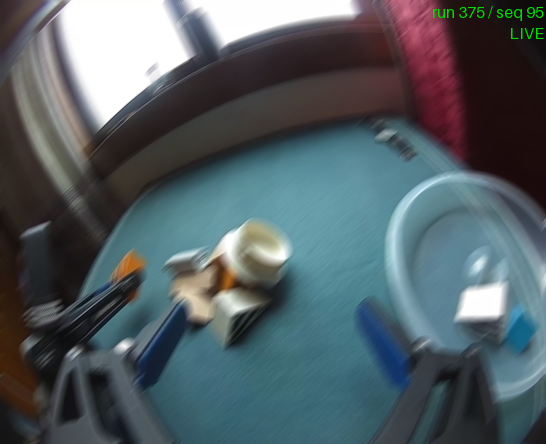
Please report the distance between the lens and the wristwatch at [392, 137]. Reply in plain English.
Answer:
The camera is 30.0 cm from the wristwatch at [392, 137].
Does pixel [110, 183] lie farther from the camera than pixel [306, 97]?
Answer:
yep
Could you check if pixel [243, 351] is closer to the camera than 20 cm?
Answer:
yep
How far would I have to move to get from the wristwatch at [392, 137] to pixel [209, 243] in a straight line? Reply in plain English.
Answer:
About 35.4 cm.
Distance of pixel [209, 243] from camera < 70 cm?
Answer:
yep
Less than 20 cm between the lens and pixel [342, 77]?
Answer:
nope
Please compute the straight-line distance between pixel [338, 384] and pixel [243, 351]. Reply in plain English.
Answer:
Roughly 8.4 cm in a straight line.
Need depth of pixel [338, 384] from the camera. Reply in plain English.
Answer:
I'd estimate 12.1 cm.
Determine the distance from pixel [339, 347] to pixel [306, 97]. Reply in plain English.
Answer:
49.9 cm
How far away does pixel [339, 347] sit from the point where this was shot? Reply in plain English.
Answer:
That's 14.0 cm.
